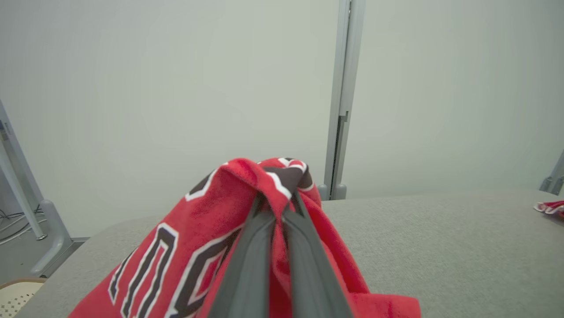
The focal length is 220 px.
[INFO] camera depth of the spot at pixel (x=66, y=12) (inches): 20.0
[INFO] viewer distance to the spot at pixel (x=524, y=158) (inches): 33.1
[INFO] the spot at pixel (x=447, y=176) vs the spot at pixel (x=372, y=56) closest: spot at pixel (x=372, y=56)
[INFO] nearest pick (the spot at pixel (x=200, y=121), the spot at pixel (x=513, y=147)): spot at pixel (x=200, y=121)
